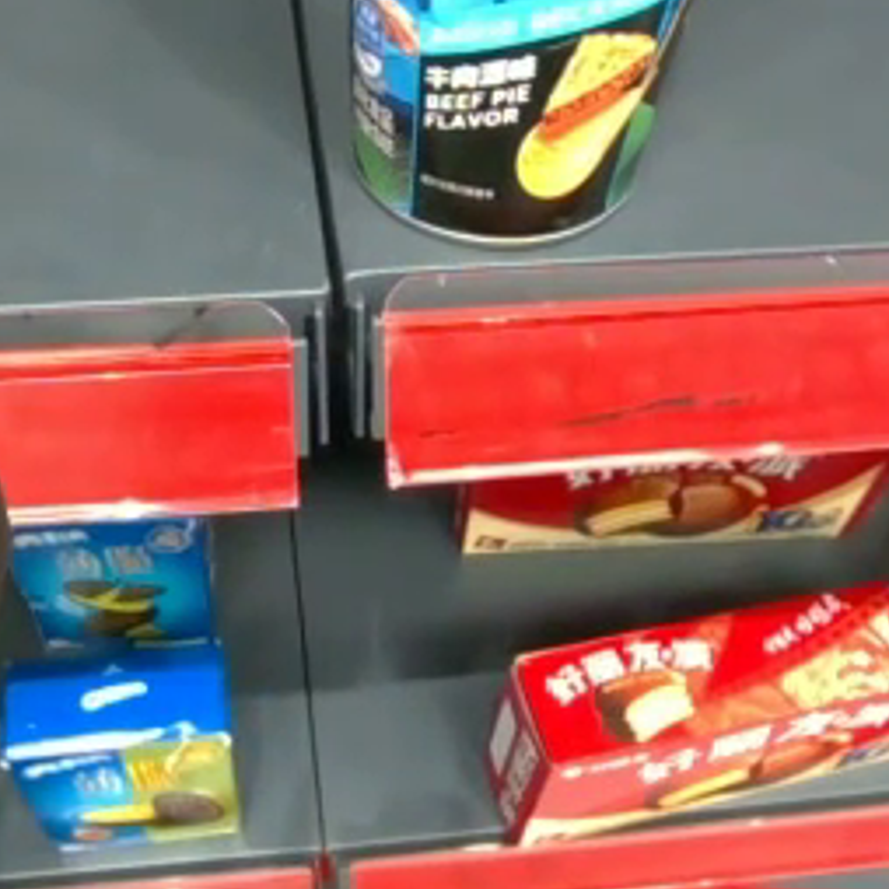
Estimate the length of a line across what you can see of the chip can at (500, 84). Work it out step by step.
Real span ≈ 6.1 cm
Endpoints: (351, 84), (656, 84)
Span in pixels = 656 - 351 = 305 px
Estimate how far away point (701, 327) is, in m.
0.247
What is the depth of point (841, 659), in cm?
53.7
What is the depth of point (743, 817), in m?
0.603
